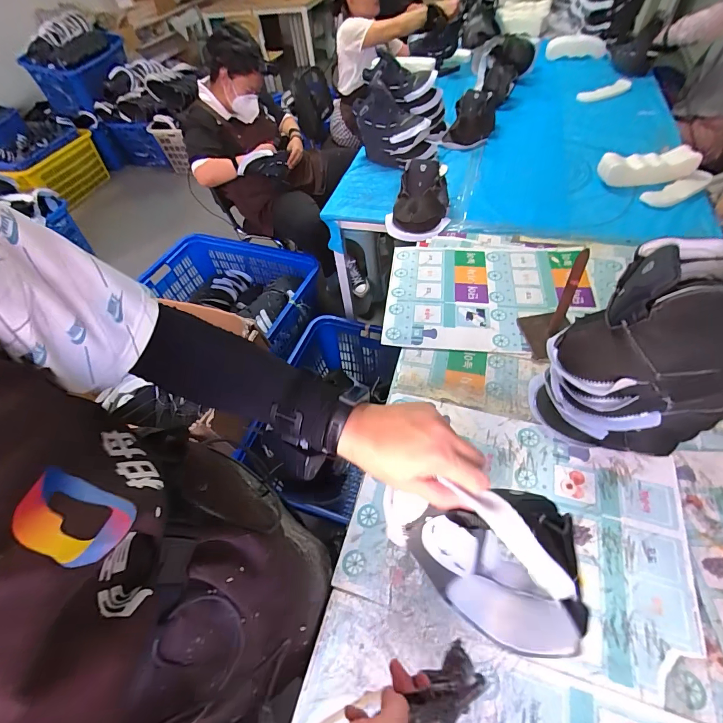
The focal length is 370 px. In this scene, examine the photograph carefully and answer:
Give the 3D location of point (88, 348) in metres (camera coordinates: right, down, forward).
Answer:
(-0.227, -0.010, 0.306)

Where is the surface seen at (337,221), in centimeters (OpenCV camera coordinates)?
(-8.6, -49.6, 130.4)

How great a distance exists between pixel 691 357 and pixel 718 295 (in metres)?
0.112

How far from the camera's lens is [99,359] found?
32.1cm

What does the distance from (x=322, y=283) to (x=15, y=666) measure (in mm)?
1930

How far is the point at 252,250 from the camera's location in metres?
1.818

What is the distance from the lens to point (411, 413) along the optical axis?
355mm

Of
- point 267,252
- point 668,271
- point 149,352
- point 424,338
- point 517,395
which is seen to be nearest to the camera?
point 149,352

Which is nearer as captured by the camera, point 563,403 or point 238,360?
point 238,360

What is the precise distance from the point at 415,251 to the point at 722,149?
1.672 m

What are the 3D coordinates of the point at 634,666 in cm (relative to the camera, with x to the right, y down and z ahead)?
(38.1, 42.6, 51.4)

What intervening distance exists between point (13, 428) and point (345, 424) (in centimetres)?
23.3

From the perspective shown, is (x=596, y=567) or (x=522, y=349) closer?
(x=596, y=567)

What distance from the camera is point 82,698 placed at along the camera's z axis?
0.709 ft

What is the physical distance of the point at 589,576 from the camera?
1.905 ft

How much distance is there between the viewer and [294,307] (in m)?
1.590

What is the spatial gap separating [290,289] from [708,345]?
144.4 cm

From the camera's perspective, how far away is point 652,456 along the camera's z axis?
2.218 feet

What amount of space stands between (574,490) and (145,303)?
727mm

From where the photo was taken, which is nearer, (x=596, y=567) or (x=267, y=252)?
(x=596, y=567)

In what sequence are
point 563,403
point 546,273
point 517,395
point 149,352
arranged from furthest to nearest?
point 546,273, point 517,395, point 563,403, point 149,352

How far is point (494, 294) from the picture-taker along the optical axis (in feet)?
3.239

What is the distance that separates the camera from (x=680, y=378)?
542mm
